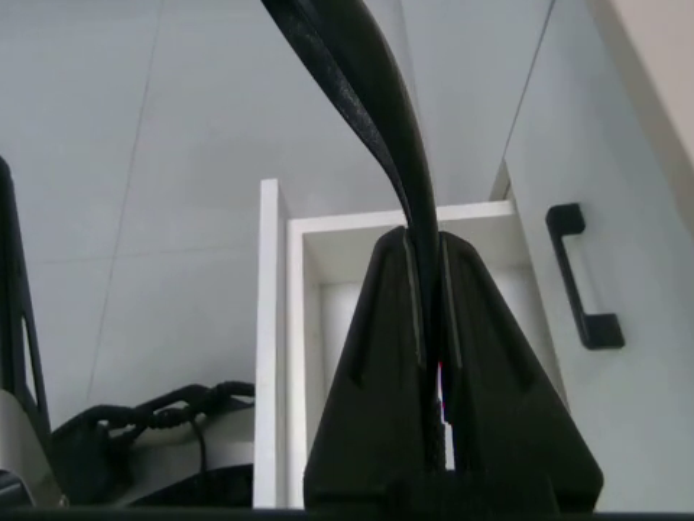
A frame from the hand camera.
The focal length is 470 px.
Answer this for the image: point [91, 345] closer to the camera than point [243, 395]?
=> nope
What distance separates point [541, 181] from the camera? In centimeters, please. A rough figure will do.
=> 40cm
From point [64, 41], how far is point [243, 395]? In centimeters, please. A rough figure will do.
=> 138cm
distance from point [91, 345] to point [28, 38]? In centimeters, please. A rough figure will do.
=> 111cm
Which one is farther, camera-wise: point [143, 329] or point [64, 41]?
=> point [64, 41]
